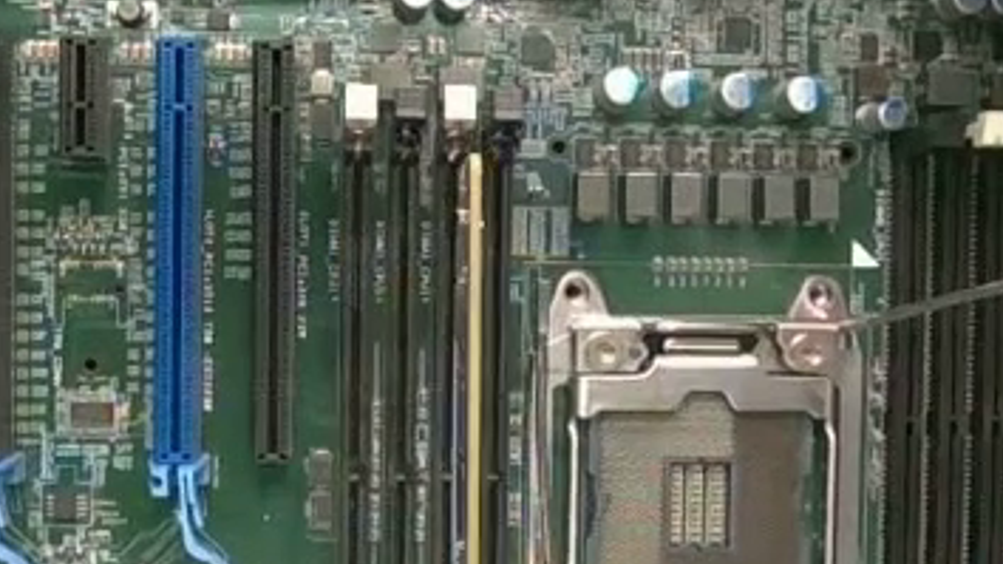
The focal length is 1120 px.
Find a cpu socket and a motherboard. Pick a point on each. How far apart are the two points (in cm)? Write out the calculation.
Cpu socket: pixel (698, 437), depth ≈ 25.0 cm
Motherboard: pixel (358, 239), depth ≈ 24.4 cm
Gap across the image ≈ 8.8 cm
Depth gap = 25.0 − 24.4 = 0.6 cm
Straight-line distance = √(gap across the image² + depth gap²) = √(8.8² + 0.6²) = 8.8 cm
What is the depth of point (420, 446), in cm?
24.8
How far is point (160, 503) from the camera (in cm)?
24.7
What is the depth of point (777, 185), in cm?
24.6
